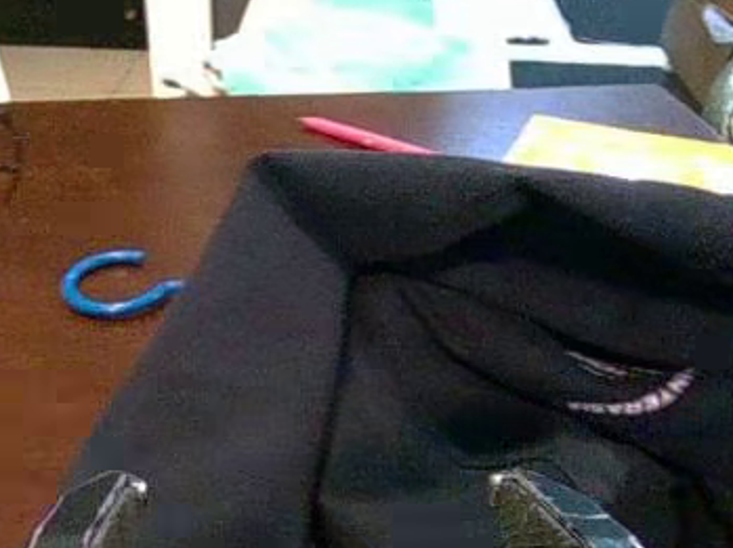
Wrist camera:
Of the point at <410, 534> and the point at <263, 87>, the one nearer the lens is the point at <410, 534>.
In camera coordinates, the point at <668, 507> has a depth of 26.2 centimeters.
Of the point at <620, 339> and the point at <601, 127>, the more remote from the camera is the point at <601, 127>.
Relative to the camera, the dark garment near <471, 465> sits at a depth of 25.9 centimeters.
